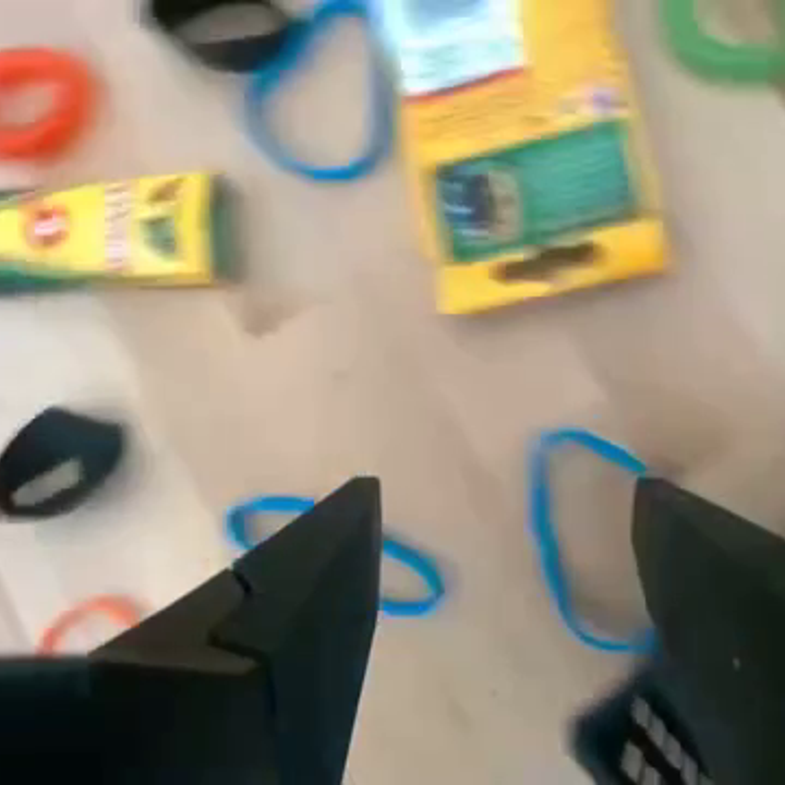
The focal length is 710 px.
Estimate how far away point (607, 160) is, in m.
0.214
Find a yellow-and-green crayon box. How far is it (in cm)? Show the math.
Position in the image: (136, 232)
Endpoints: (92, 185), (100, 283)
Span in the image = √((100 − 92)² + (283 − 185)²) = 98 px
Actual span ≈ 3.4 cm
Distance = focal length × actual span / span in the image = 710 × 3.4 / 98 = 24.6 cm
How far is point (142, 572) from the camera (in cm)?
25.9
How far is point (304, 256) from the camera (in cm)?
24.8
